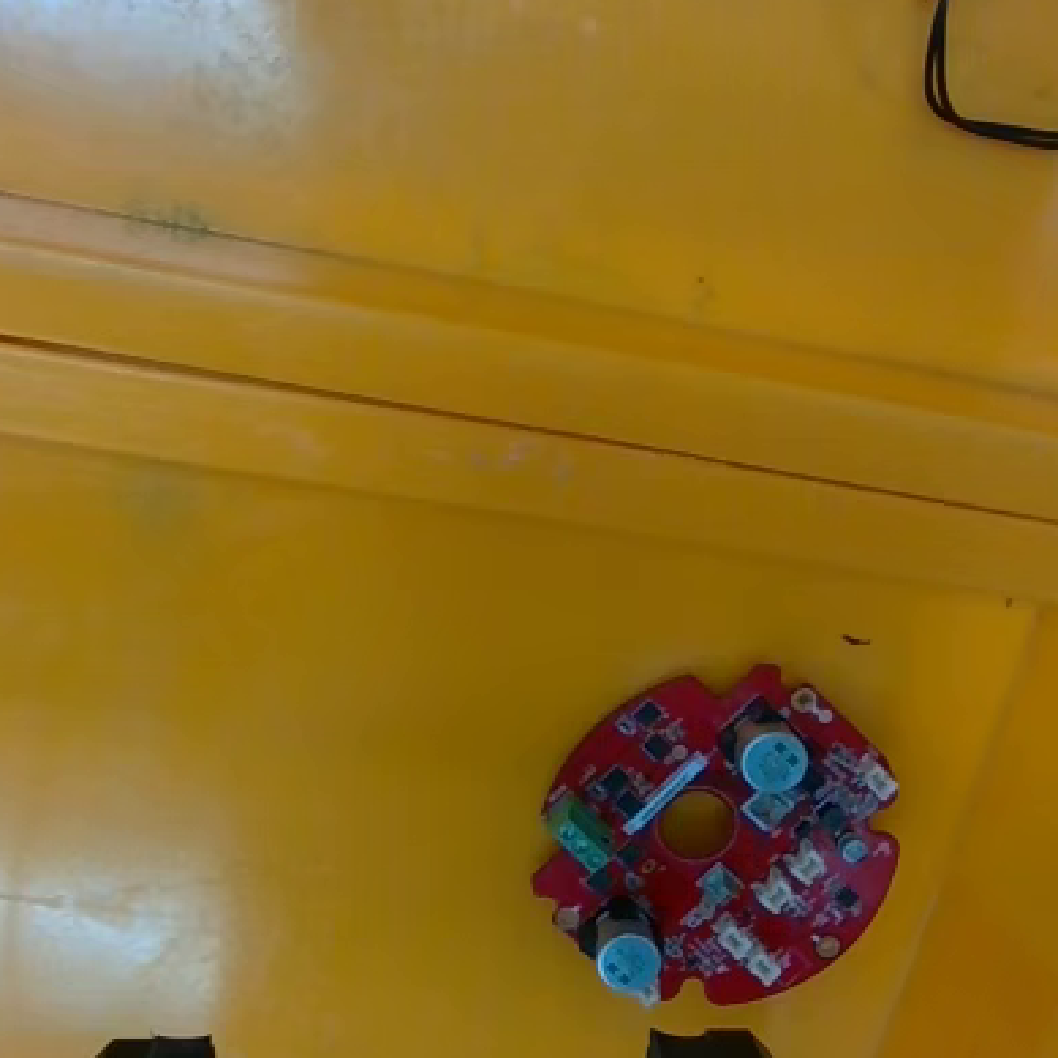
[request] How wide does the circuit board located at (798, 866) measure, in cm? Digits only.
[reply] 8.7
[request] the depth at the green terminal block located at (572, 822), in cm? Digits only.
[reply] 26.3
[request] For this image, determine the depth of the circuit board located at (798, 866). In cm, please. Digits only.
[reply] 27.4
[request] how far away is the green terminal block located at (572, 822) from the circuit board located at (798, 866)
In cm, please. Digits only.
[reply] 6.2
